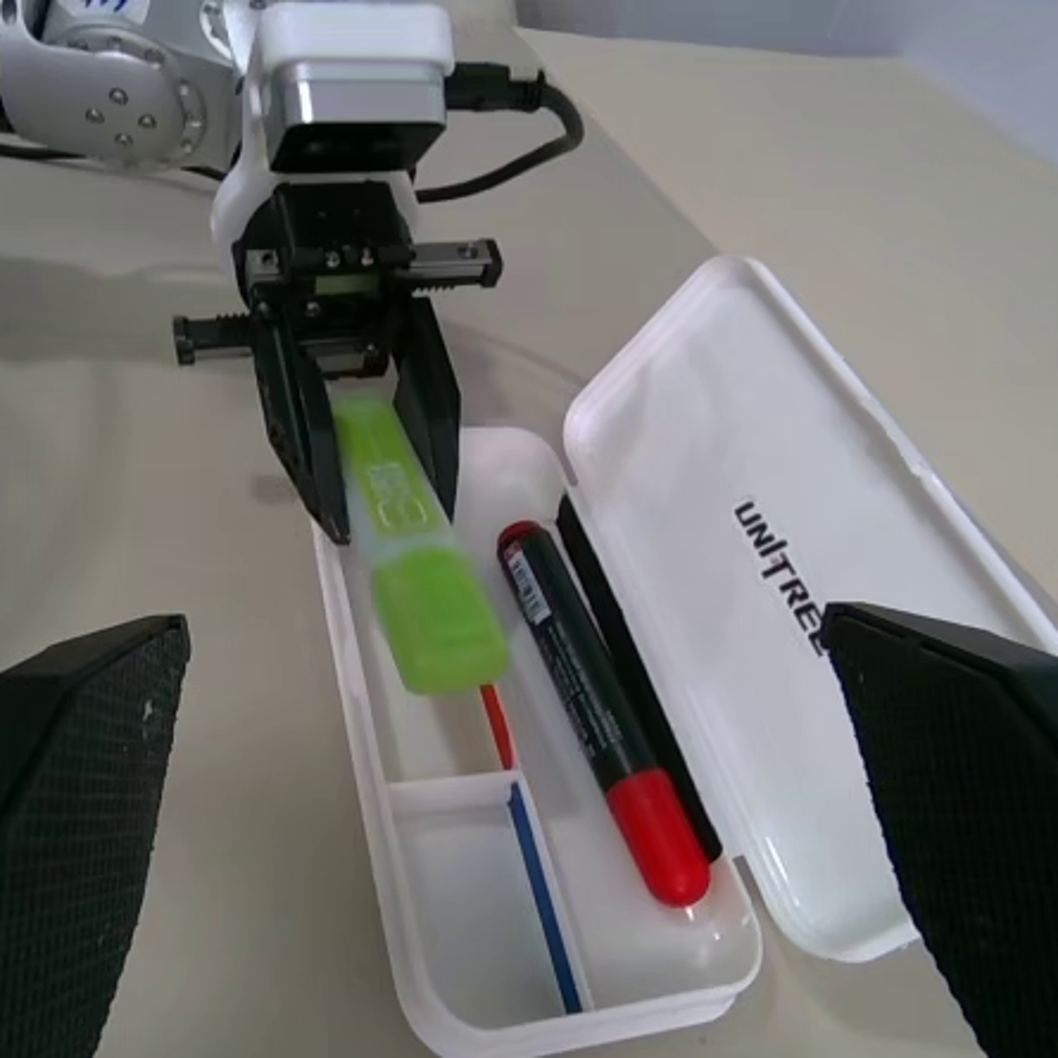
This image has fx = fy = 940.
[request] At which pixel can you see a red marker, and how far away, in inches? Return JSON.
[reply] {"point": [602, 714], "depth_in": 10}
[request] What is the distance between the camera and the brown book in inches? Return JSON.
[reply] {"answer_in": null}
